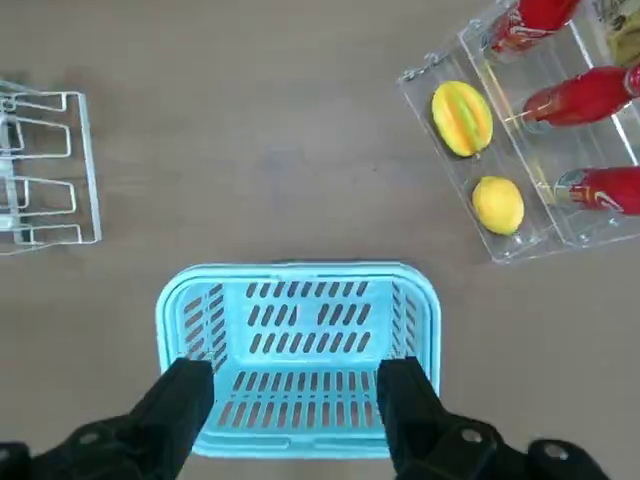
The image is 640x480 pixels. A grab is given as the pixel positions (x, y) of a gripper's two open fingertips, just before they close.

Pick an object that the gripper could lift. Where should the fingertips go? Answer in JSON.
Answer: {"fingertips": [[488, 235], [500, 173]]}

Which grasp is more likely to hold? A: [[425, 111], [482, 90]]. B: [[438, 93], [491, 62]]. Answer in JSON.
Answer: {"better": "A", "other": "finger_hits_object"}

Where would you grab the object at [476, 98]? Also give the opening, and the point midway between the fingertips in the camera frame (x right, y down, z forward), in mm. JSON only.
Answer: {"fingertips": [[432, 135], [490, 100]], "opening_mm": 90, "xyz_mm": [189, -172, 526]}

